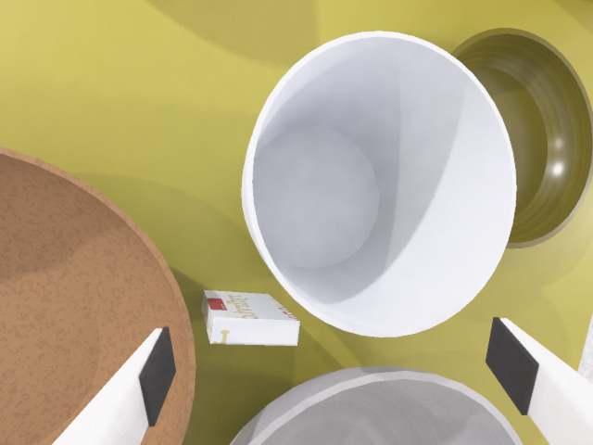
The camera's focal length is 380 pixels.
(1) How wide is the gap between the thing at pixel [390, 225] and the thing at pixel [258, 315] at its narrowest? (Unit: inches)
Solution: 0.3
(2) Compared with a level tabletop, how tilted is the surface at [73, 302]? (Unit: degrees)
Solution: 0
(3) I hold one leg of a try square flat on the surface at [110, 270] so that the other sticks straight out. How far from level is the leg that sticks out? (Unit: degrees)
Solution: 59
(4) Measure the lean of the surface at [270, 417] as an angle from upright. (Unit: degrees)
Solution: 11
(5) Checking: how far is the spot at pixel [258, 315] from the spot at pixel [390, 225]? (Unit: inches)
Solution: 3.3
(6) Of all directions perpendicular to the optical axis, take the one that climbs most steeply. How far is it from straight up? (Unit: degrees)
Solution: 73
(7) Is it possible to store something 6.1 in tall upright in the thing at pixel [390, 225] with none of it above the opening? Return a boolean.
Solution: false
